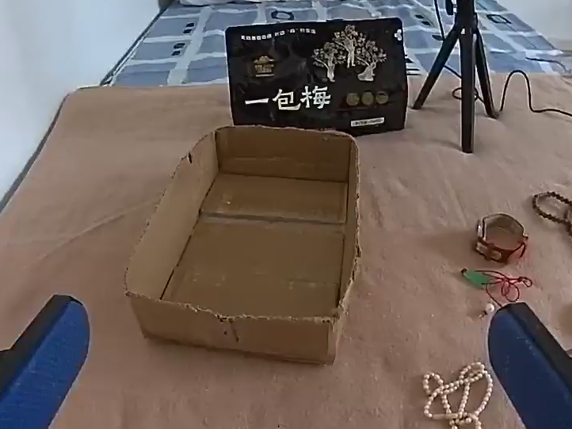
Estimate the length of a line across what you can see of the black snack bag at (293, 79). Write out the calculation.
Real size ≈ 23.3 cm
Edge pixels: (230, 83), (406, 74)
Apparent size = √((406 - 230)² + (83 - 74)²) = 176 px
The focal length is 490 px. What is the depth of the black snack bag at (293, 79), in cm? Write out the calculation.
Distance from the camera = focal length · real size / apparent size = 490 · 23.3 / 176 = 64.9 cm
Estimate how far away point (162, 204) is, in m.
0.44
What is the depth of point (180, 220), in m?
0.47
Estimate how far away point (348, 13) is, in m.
1.20
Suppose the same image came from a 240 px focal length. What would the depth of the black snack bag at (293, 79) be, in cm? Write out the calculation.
Distance from the camera = focal length · real size / apparent size = 240 · 23.3 / 176 = 31.8 cm
